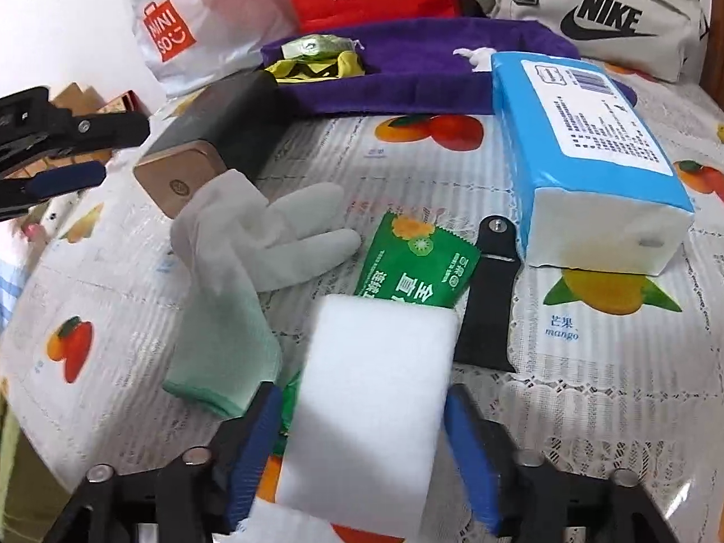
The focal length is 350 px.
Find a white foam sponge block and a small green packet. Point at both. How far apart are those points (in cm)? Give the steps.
White foam sponge block: at (359, 455), depth ≈ 10.4 cm
Small green packet: at (418, 262), depth ≈ 16.4 cm
Gap across the image ≈ 7.4 cm
Depth gap = 16.4 - 10.4 = 6.0 cm
Straight-line distance = √(gap across the image² + depth gap²) = √(7.4² + 6.0²) = 9.5 cm
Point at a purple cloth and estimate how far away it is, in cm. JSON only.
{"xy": [415, 73], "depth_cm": 22.5}
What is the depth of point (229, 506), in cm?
6.3
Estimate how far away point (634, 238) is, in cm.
12.4
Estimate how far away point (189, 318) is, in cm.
16.8
